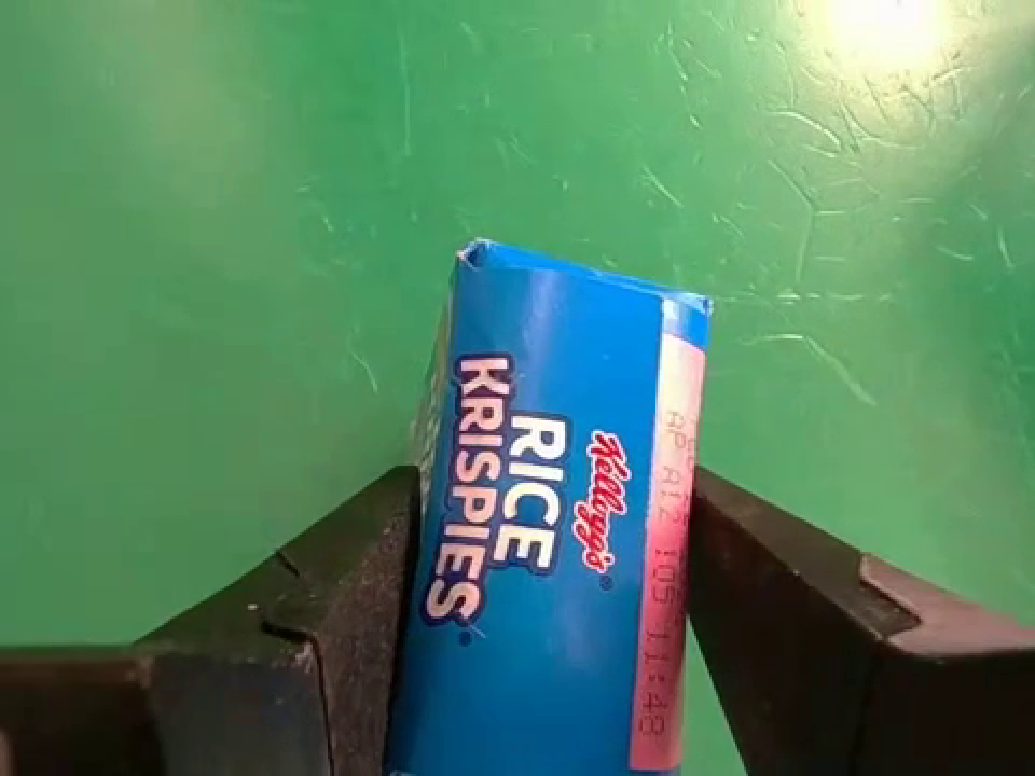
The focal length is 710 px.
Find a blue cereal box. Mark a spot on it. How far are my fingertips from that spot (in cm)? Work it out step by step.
Where the fingertips would meet: at (565, 505), depth: about 10.9 cm
Blue cereal box: at (546, 636), depth: about 8.3 cm
Forward = object depth - fingertip depth = 8.3 - 10.9 = -2.6 cm
Right of the fingertips: about -0.5 cm
Down from the fingertips: about 1.1 cm
Straight-line distance = sqrt(forward^2 + right^2 + down^2) = sqrt((-2.6)^2 + (-0.5)^2 + 1.1^2) = 2.9 cm
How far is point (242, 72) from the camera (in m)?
0.245
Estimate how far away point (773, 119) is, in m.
0.272
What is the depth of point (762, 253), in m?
0.256
